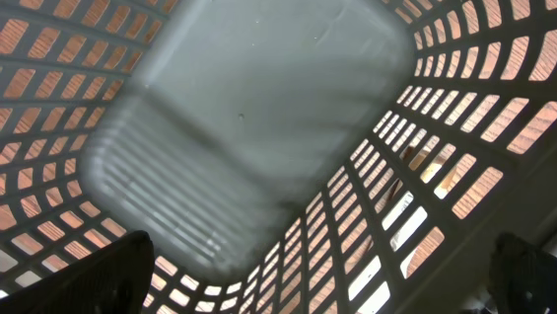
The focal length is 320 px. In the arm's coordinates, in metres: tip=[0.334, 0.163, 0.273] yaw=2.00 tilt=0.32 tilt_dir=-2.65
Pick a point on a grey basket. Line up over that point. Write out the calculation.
Grey basket: pixel (494, 145)
Going straight down, the gripper lands at: (320, 135)
Gap right in the picture: about 0.084 m
Gap up in the picture: about 0.022 m (measured in the arm's xy plane; from this camera angle, the point appears below the landing spot)
Picture right, in the arm's axes = (cos(yaw), sin(yaw)) = (cos(2.00), sin(2.00)) = (-0.416, 0.909)
Picture up, in the arm's axes = (-sin(yaw), cos(yaw)) = (-0.909, -0.416)
Move = gap right * picture right + gap up * picture up = 0.084 * (-0.416, 0.909) + 0.022 * (-0.909, -0.416) = (-0.055, 0.067) m
New position = tip + move = (0.334, 0.163) + (-0.055, 0.067) = (0.279, 0.230) m
Distance to move = sqrt((-0.055)^2 + 0.067^2) = 0.087 m
Lined up before moving (within 0.02 m)? 0.087 >= 0.02, so no
